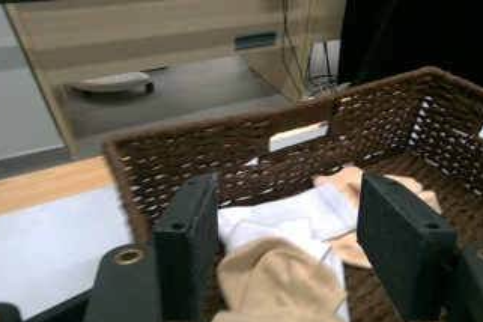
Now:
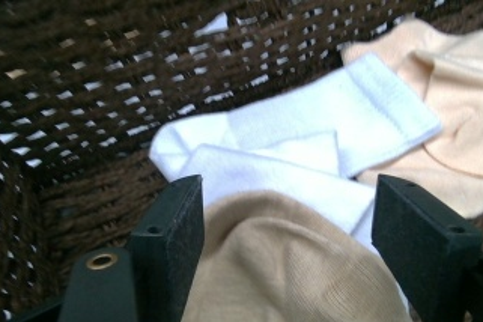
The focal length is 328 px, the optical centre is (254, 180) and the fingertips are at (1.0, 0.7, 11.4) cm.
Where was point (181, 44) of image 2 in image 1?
[235, 169]
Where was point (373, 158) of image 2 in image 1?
[330, 234]
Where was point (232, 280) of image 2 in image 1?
[260, 280]
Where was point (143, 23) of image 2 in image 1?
[221, 159]
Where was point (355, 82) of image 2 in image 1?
[320, 195]
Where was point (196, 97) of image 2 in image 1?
[233, 196]
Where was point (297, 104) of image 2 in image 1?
[289, 204]
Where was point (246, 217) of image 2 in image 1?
[268, 250]
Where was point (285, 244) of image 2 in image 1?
[288, 261]
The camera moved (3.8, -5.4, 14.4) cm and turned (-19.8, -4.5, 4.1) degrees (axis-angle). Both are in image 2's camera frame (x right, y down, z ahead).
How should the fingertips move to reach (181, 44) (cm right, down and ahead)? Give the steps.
In image 1: (235, 169)
Lens distortion: small
With the camera's turn undone = (235, 169) rotated by (19.8, 4.5, -4.1) degrees = (255, 50)
Disparity in x = 255 - 181 = 74 px
Pixels from centre = 255 - 254 = 1 px
Depth = (focal length * move right - pixels from centre * move ahead) / disparity = (328 * 3.8 - 1 * 14.4) / 74 = (1246.4 - 14.4) / 74 = 1232 / 74 = 16.6 cm
Right of the camera = (x - centre x) * depth / focal length = (181 - 254) * 16.6 / 328 = -3.7 cm
Down from the camera = (y - centre y) * depth / focal length = (44 - 180) * 16.6 / 328 = -6.9 cm
From the fingertips = (right, down, depth) - fingertips = (-3.7, -6.9, 16.6) - (1.0, 0.7, 11.4) = (-4.7, -7.6, 5.2) cm
If I closed now, would that point be between the fingertips? no
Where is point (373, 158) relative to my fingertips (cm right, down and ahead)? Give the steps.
In image 1: (330, 234)
Lens distortion: small
With the camera's turn undone = (330, 234) rotated by (19.8, 4.5, -4.1) degrees = (358, 113)
Disparity in y = 113 - 158 = -45 px
Pixels from centre = 113 - 180 = -67 px
Depth = (focal length * move down - pixels from centre * move ahead) / disparity = (328 * (-5.4) - (-67) * 14.4) / (-45) = (-1771.2 - (-964.8)) / (-45) = -806.4 / (-45) = 17.9 cm
Right of the camera = (x - centre x) * depth / focal length = (373 - 254) * 17.9 / 328 = 6.5 cm
Down from the camera = (y - centre y) * depth / focal length = (158 - 180) * 17.9 / 328 = -1.2 cm
From the fingertips = (right, down, depth) - fingertips = (6.5, -1.2, 17.9) - (1.0, 0.7, 11.4) = (5.5, -1.9, 6.5) cm
If I closed now, would that point be between the fingertips? no
